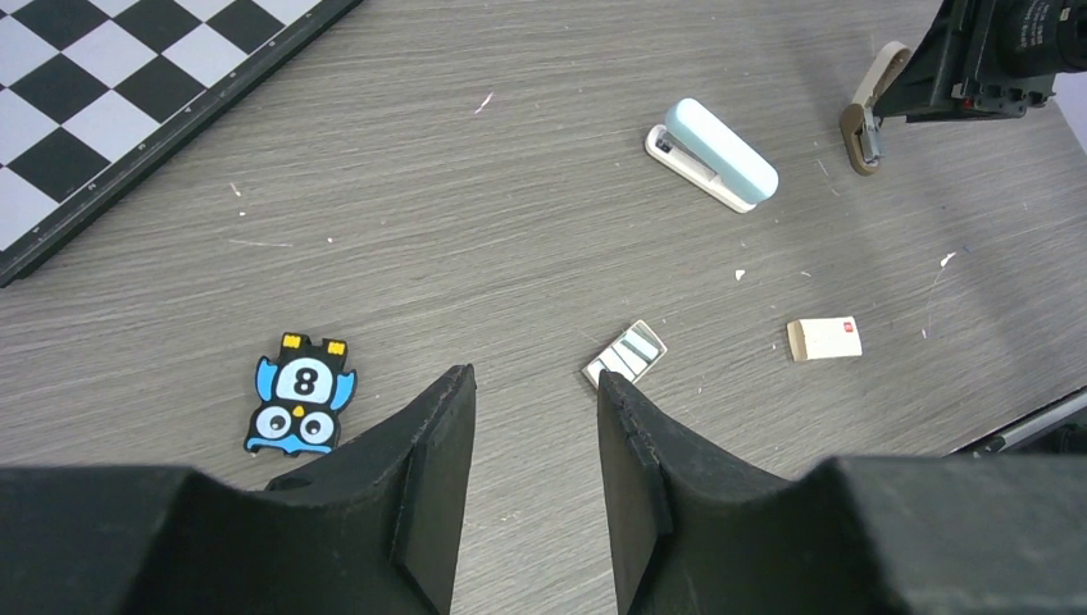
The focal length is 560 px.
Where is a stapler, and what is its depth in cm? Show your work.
Location: (696, 146)
Edges: (665, 120), (760, 201)
Apparent size = √((760 − 665)² + (201 − 120)²) = 125 px
Actual size ≈ 9.8 cm
Depth = focal length × actual size / apparent size = 560 × 9.8 / 125 = 43.9 cm
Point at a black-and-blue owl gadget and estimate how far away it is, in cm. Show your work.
Location: (304, 381)
Edges: (294, 455), (311, 343)
Apparent size = √((311 − 294)² + (455 − 343)²) = 113 px
Actual size ≈ 6.3 cm
Depth = focal length × actual size / apparent size = 560 × 6.3 / 113 = 31.2 cm
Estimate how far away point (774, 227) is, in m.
0.465
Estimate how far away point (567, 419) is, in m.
0.370
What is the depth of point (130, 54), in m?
0.336
